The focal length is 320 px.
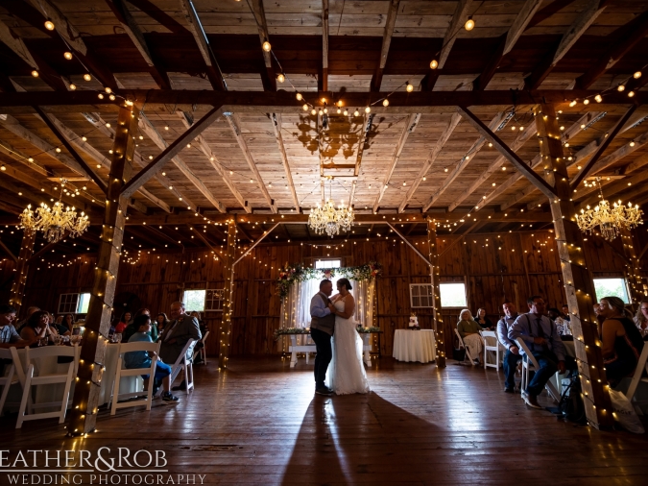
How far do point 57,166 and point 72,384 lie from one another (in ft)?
15.0

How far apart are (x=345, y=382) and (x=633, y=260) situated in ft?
28.5

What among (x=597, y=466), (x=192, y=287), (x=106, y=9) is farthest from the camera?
(x=192, y=287)

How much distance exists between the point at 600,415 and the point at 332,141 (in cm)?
470

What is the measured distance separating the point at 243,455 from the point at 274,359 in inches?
287

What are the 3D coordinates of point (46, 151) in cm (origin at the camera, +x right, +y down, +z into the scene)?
(-452, -150, 557)

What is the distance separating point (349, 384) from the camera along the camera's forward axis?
4484 mm

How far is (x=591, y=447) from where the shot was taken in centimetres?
239

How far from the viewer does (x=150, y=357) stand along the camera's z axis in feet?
14.8

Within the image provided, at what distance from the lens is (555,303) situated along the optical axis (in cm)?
978

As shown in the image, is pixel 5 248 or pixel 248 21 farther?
pixel 5 248

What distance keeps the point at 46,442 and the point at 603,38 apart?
6.58 m

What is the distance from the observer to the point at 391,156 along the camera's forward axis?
5.83 meters

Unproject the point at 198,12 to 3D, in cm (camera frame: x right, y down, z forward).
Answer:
(-121, -223, 319)

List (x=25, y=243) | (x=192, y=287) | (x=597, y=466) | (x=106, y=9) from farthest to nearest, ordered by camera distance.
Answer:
(x=192, y=287), (x=25, y=243), (x=106, y=9), (x=597, y=466)

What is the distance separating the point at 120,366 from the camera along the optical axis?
13.0 feet

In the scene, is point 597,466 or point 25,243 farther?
point 25,243

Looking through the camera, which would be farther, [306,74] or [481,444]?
[306,74]

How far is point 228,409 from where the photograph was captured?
3.74 metres

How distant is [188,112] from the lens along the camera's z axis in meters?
4.73

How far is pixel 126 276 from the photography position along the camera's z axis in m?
12.5

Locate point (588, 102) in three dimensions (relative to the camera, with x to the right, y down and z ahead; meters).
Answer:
(3.25, -1.73, 3.79)

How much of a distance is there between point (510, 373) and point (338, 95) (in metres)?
4.42
